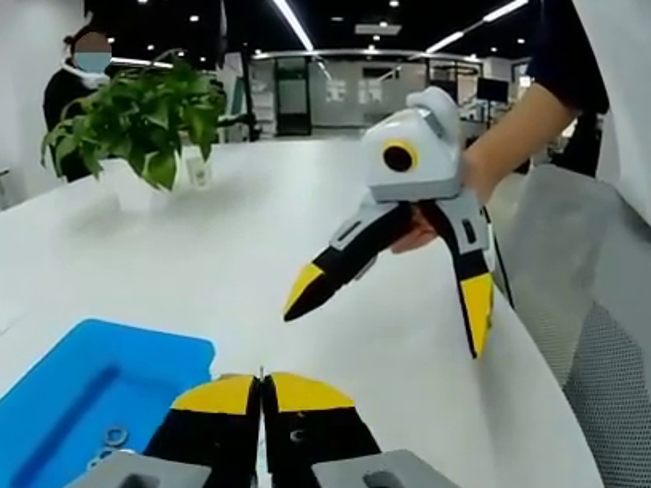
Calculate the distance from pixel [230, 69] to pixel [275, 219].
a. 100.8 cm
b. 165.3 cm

b

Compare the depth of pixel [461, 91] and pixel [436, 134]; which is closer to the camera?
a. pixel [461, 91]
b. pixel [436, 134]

b

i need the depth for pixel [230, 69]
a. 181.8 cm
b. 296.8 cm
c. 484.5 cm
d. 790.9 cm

a

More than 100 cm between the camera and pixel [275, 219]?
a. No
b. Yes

a

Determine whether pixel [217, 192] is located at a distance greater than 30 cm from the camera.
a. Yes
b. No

a

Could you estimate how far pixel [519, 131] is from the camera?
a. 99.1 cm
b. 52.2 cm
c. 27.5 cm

c

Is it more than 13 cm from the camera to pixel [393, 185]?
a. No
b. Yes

b

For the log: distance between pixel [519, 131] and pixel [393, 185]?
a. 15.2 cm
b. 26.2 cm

a

